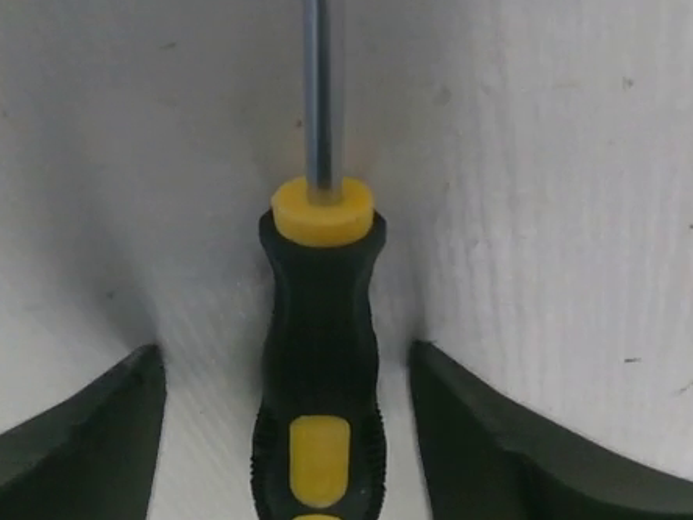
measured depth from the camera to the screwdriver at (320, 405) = 13 cm
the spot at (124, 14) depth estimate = 10 cm
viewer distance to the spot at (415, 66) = 11 cm
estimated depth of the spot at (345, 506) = 14 cm
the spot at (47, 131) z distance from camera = 11 cm
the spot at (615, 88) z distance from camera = 12 cm
